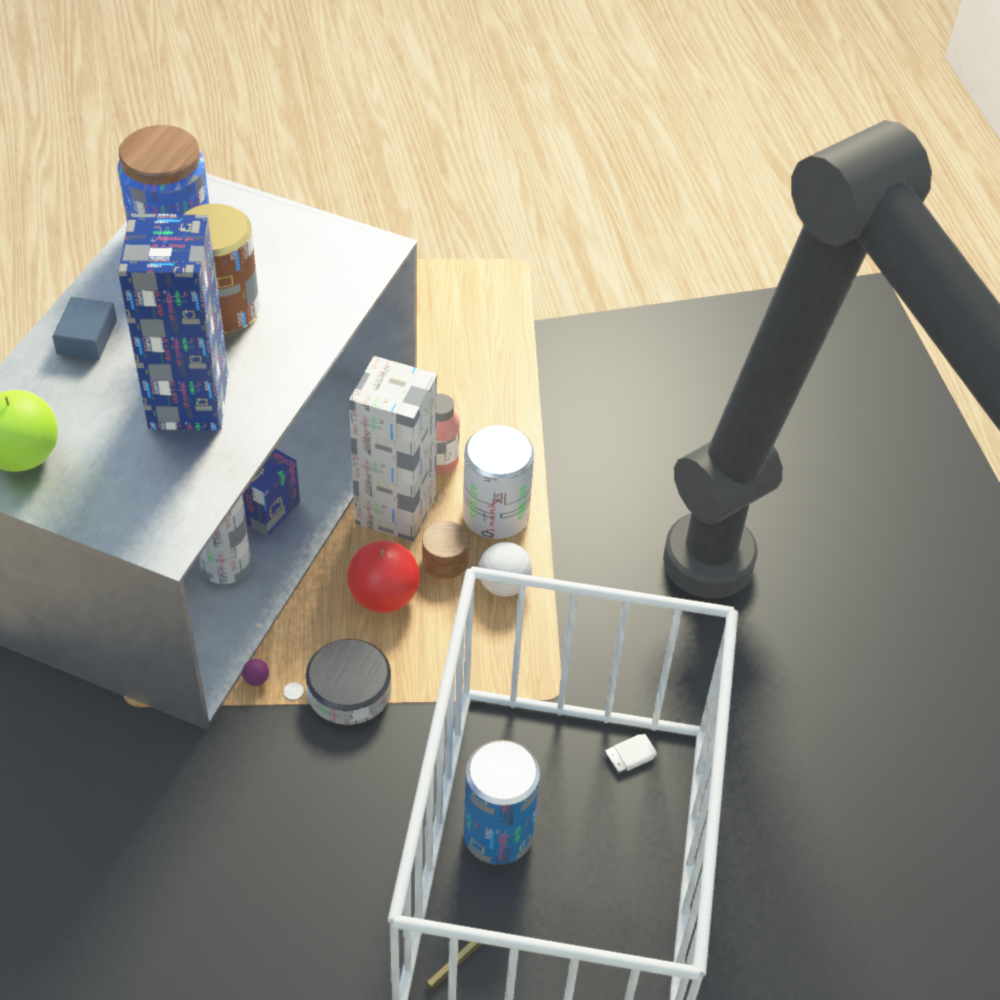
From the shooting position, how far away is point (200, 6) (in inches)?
152.39

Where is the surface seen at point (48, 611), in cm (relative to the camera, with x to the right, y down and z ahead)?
(-43.3, 10.7, 157.9)

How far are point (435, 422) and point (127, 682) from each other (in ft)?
1.344

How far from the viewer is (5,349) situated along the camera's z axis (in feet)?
10.304

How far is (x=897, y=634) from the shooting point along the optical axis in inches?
68.13

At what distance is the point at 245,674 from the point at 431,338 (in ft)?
1.737

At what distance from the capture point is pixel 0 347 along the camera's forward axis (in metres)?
3.143

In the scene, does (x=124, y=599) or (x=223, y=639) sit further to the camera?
(x=223, y=639)

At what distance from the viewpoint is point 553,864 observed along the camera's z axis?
154.7 cm

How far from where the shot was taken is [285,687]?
1656 millimetres

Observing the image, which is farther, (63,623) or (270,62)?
(270,62)

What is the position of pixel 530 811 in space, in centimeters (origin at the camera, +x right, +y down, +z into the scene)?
(2.8, 28.2, 148.7)

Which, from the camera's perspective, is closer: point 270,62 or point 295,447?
point 295,447

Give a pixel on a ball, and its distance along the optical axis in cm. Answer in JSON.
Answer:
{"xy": [505, 561], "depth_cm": 170.2}

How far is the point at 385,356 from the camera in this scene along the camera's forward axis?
6.138 feet

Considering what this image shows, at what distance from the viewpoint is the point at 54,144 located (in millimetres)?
3531

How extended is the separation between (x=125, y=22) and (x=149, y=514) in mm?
2653

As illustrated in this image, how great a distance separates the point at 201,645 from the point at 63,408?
11.28 inches

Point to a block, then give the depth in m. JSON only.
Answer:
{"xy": [84, 328], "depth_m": 1.588}
